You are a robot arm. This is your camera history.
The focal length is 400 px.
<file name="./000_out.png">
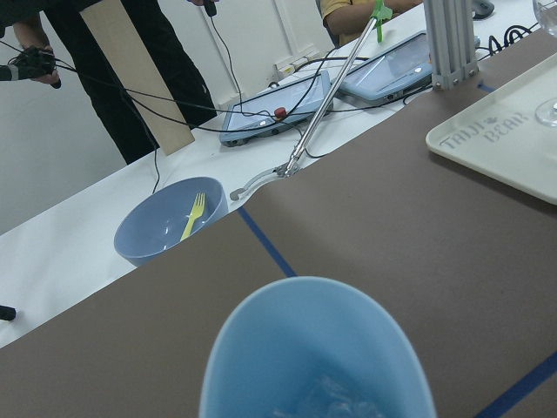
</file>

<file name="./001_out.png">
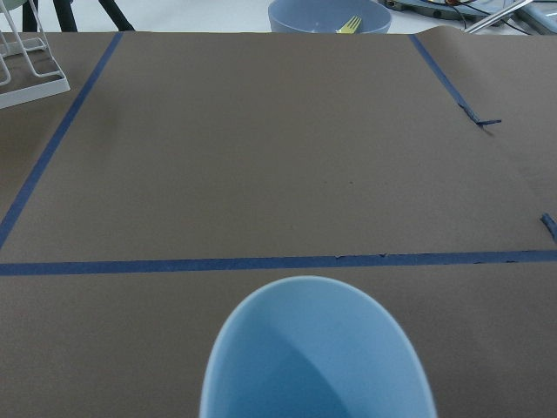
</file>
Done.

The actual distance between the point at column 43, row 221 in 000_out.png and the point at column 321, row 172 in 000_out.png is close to 84.6 centimetres.
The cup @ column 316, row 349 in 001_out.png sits 16.6 centimetres from the camera.
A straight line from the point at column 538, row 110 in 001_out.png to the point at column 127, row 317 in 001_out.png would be 44.0 centimetres long.
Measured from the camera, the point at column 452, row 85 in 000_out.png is 62.2 centimetres away.
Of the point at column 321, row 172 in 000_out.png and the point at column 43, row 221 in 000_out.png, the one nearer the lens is the point at column 321, row 172 in 000_out.png.
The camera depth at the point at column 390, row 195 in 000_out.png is 48.7 centimetres.
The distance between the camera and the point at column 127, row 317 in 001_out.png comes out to 24.1 centimetres.
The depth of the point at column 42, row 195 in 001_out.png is 31.3 centimetres.
